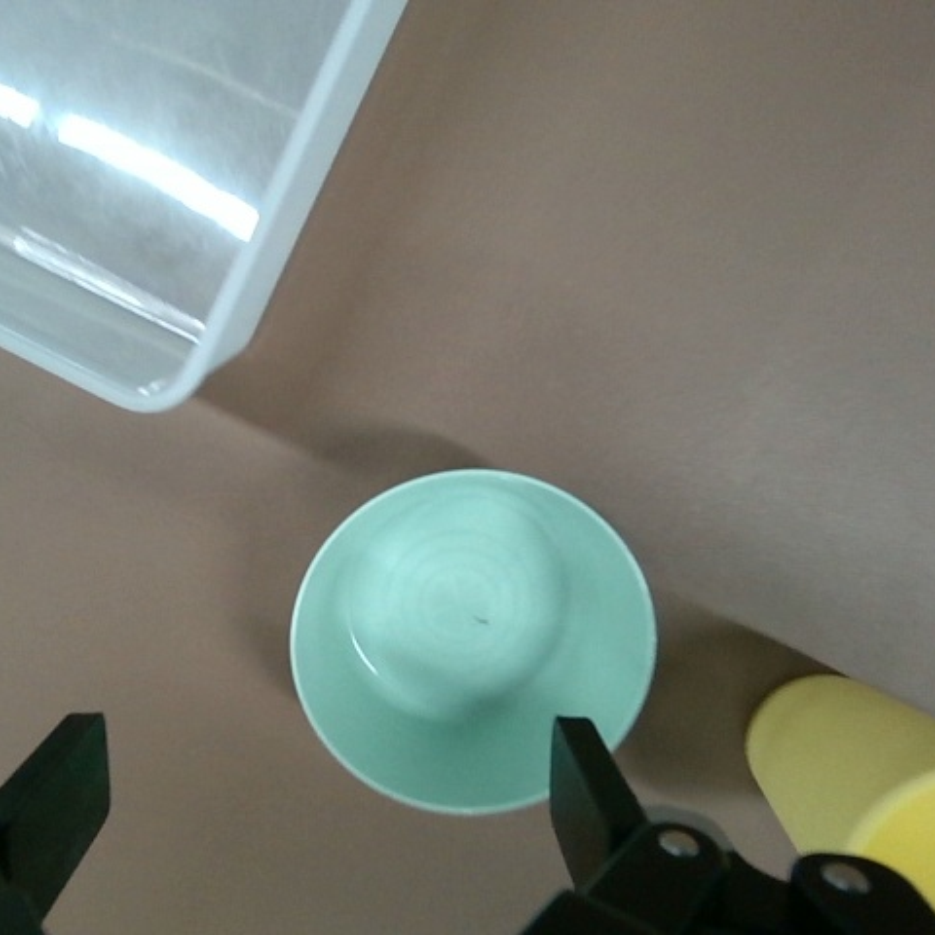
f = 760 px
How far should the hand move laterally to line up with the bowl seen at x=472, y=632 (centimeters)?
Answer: 4.7 centimeters right
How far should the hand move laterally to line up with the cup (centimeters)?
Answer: 16.5 centimeters right
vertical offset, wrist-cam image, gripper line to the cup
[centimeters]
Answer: 3.6 centimeters down
